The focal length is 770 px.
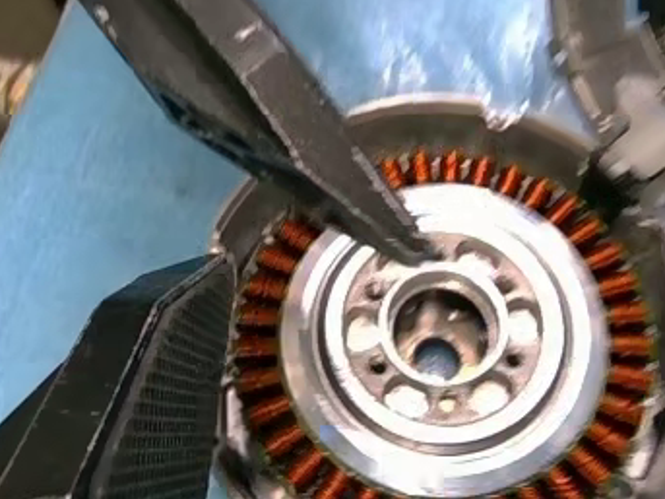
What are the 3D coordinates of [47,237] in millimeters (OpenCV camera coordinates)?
(-71, -3, 194)

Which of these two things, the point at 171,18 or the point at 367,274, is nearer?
the point at 171,18

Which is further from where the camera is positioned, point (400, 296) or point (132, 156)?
point (132, 156)

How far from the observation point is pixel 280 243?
0.501 ft

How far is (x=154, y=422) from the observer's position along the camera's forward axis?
73mm

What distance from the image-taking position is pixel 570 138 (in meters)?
0.15

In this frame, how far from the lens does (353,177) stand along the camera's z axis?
0.299 feet

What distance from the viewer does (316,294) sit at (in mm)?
146

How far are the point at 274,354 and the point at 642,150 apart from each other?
0.252 feet

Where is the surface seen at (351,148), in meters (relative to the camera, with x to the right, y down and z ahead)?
(0.002, -0.012, 0.092)

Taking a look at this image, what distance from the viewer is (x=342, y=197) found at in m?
0.09

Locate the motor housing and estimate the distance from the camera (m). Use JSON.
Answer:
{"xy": [450, 354], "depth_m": 0.148}

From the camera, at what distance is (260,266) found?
15.2cm

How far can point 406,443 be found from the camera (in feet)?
0.44

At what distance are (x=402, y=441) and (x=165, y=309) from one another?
2.63 inches

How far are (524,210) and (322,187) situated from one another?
7.0 centimetres

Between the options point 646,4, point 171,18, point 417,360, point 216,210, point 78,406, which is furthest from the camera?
point 216,210

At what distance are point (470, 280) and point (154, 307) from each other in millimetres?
77
